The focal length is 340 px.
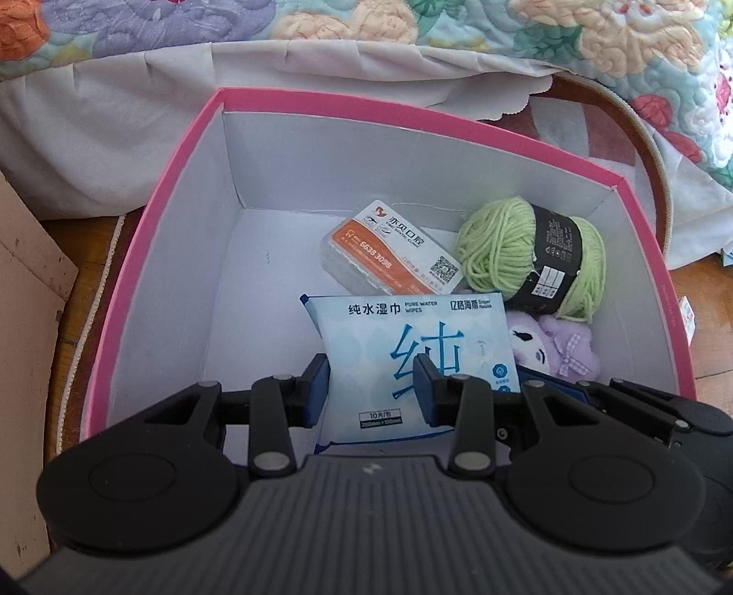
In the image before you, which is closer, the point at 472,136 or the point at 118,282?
the point at 118,282

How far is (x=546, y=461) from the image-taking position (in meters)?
0.06

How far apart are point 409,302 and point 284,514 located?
5.37 inches

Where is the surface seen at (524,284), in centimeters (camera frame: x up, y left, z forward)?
(-0.2, -9.7, 19.9)

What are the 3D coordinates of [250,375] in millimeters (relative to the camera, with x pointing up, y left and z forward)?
(-58, 73, 196)

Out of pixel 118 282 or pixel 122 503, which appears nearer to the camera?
pixel 122 503

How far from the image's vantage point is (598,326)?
0.22m

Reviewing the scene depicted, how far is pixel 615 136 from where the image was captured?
0.817 ft

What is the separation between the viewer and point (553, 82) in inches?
9.99

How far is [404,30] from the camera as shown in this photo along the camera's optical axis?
0.669 ft

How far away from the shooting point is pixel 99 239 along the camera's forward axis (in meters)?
0.22

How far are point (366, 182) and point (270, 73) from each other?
0.11 meters

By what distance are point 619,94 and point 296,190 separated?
0.29 meters

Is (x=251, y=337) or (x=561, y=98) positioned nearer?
(x=251, y=337)

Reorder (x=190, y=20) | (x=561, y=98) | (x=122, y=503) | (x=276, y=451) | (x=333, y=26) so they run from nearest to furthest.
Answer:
(x=122, y=503)
(x=276, y=451)
(x=190, y=20)
(x=333, y=26)
(x=561, y=98)

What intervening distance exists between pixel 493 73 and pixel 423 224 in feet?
0.54

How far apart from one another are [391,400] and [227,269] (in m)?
0.15

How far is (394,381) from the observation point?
0.15 meters

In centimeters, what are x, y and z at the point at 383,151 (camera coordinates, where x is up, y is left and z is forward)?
(8.0, -0.9, 20.0)

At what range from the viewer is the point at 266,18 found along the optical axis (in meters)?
0.17

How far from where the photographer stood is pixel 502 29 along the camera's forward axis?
19.6 cm

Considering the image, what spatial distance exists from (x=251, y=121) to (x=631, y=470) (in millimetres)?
222

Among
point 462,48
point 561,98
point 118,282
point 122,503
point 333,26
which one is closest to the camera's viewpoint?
point 122,503
